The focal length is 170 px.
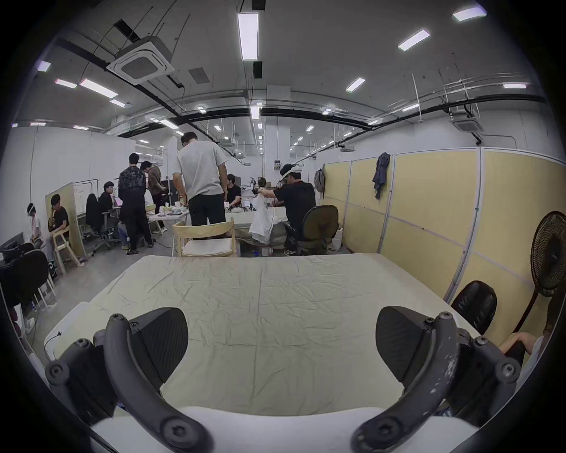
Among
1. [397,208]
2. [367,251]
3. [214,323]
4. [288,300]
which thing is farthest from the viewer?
[367,251]

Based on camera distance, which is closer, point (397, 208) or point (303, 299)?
point (303, 299)

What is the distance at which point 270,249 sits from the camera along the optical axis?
94.83 inches

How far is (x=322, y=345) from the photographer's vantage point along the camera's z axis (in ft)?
1.692

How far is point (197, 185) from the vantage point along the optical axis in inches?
67.20

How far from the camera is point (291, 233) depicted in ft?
6.557

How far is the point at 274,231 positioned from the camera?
2.349 m

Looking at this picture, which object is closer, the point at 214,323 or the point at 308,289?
the point at 214,323

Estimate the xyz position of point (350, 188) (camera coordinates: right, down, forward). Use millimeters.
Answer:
(1125, -629, 2581)

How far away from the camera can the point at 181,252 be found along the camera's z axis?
4.374 ft

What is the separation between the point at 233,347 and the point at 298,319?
0.294m

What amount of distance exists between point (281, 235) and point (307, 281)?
143.5cm

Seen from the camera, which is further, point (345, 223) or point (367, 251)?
point (345, 223)

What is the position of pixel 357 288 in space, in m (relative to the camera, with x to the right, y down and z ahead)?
(0.426, 0.348, 0.854)

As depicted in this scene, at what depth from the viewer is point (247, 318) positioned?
25.59 inches

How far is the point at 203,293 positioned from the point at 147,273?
0.527 metres

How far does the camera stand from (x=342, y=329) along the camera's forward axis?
57.9 cm

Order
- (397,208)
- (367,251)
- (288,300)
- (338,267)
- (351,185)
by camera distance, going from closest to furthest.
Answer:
(288,300) < (338,267) < (397,208) < (367,251) < (351,185)

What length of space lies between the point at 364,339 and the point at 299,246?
1.466 metres

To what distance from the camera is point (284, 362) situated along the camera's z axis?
17.68 inches

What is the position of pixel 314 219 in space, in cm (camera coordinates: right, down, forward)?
(32.3, -7.6, 167.6)

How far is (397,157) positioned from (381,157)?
0.800ft

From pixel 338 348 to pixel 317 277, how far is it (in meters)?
0.514
